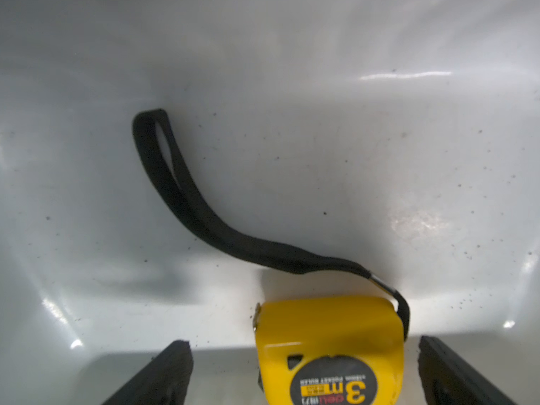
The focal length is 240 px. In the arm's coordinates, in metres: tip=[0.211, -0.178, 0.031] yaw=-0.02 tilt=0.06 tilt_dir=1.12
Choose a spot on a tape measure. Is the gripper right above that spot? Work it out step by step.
Tape measure: pixel (329, 343)
Spot straight below the gripper: (304, 342)
Gap right in the picture ≈ 0.010 m
Gap up in the picture ≈ 0.004 m
Picture right, in the arm's axes = (cos(yaw), sin(yaw)) = (cos(-0.02), sin(-0.02)) = (1.000, -0.020)
Picture up, in the arm's axes = (-sin(yaw), cos(yaw)) = (0.020, 1.000)
Move = gap right * picture right + gap up * picture up = 0.010 * (1.000, -0.020) + 0.004 * (0.020, 1.000) = (0.010, 0.004) m
New position = tip + move = (0.211, -0.178) + (0.010, 0.004) = (0.221, -0.174) m
Length of the move = sqrt(0.010^2 + 0.004^2) = 0.011 m
Lined up (within 0.02 m)? 0.011 < 0.02, so yes
